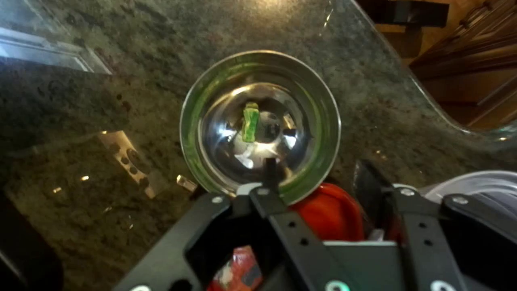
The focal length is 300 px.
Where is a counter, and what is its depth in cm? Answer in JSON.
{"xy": [150, 52], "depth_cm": 28.1}
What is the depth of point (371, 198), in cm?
14.4
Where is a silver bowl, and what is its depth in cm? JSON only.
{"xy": [322, 121], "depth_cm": 22.6}
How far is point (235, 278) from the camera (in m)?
0.27
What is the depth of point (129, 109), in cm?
29.2
